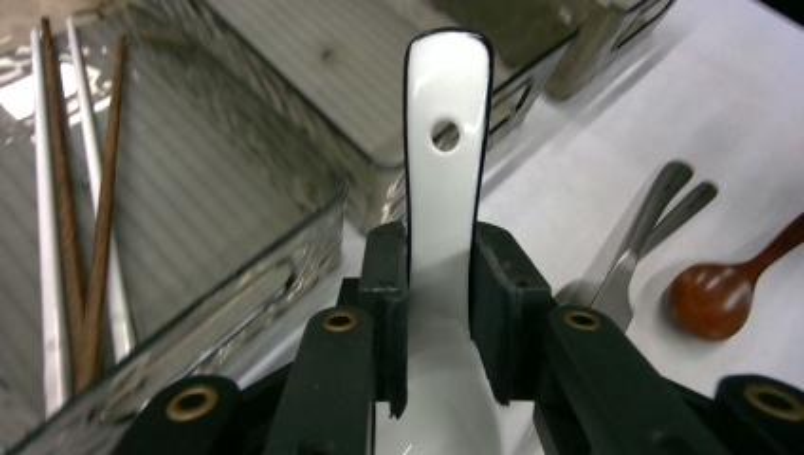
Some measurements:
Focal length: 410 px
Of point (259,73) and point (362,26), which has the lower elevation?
point (362,26)
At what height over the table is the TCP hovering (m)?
0.112m
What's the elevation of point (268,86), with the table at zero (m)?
0.073m
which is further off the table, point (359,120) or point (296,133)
point (296,133)
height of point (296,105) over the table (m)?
0.075m
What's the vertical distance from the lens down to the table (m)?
0.216m
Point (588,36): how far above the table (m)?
0.056m
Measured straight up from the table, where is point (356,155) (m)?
0.075m
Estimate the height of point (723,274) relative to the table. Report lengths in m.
0.016m
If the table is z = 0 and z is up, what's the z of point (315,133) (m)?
0.073m
